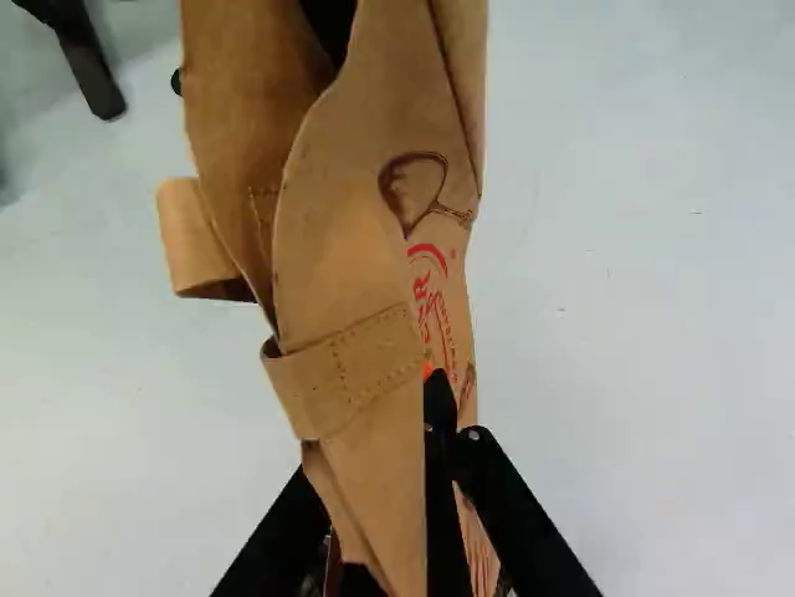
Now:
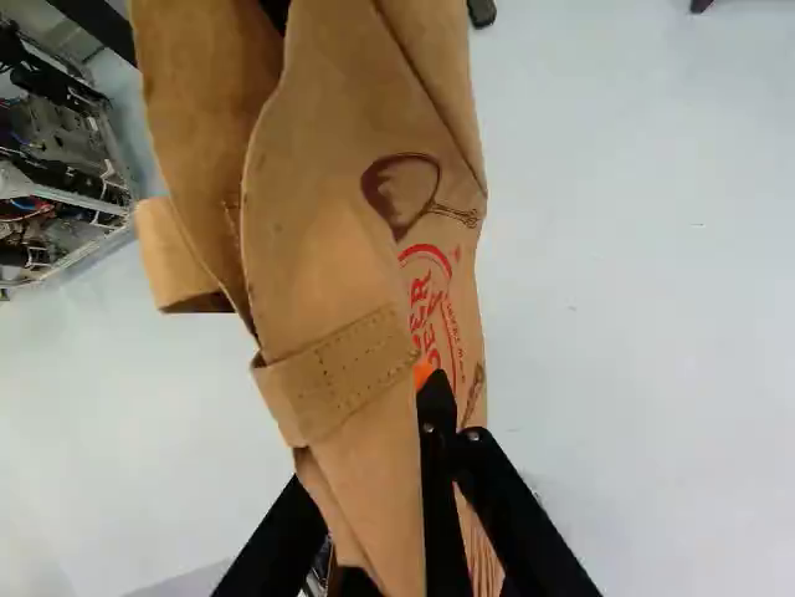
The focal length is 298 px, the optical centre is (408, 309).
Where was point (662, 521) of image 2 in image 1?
[660, 554]
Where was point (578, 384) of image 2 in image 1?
[569, 402]
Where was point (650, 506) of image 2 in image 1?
[647, 539]
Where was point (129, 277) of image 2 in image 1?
out of view
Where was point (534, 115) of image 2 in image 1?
[517, 73]
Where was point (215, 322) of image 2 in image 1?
[90, 332]
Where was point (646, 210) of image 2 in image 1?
[644, 195]
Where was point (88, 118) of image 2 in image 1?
out of view
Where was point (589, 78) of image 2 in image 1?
[579, 36]
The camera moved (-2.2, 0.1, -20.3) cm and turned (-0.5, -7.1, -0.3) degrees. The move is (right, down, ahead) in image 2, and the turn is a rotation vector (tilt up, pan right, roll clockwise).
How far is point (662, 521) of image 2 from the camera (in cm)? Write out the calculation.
In image 1: (660, 554)
Lens distortion: too large to triangulate
Depth by eye ≈ 88.2 cm
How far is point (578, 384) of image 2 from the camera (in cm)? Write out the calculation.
In image 1: (569, 402)
Lens distortion: small
Without the rotation = (569, 402) rotated by (0.5, 7.1, 0.3) degrees = (619, 407)
Parallax in x = 619 − 578 = 41 px
Pixels from centre = 619 − 408 = 211 px
Depth = (focal length × move right − pixels from centre × move ahead) / parallax = (298 × (-2.2) − 211 × (-20.3)) / 41 = (-655.6 − (-4283.3)) / 41 = 3627.7 / 41 = 88.5 cm
